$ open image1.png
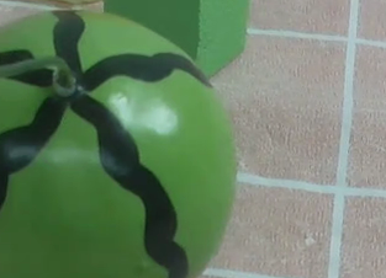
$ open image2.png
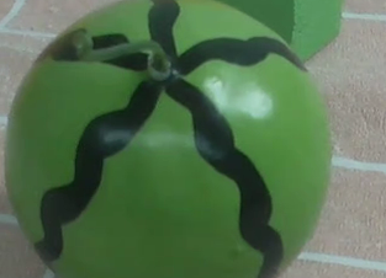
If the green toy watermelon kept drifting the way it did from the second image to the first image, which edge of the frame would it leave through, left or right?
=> left
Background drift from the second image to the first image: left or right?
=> left
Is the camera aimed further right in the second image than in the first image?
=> no
